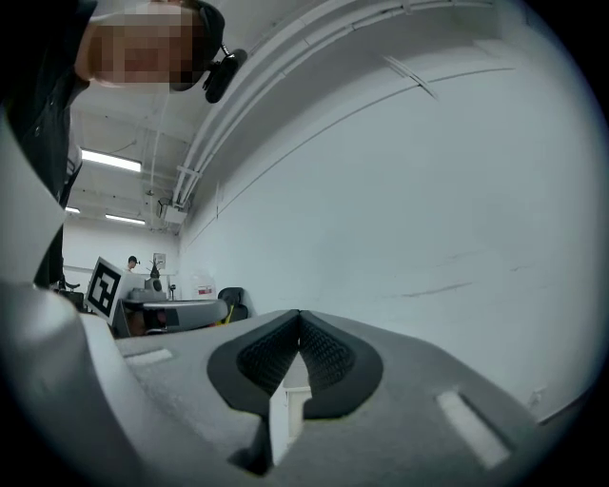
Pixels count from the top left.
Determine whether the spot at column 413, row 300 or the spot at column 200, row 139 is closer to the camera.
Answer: The spot at column 413, row 300
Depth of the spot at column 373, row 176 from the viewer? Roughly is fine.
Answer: 643 millimeters
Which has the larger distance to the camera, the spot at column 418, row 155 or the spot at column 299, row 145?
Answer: The spot at column 299, row 145
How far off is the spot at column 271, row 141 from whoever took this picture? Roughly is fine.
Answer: 1246 millimeters
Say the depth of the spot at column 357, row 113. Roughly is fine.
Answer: 712 millimeters
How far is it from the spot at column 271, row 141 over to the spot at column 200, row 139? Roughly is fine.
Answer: 876 millimeters
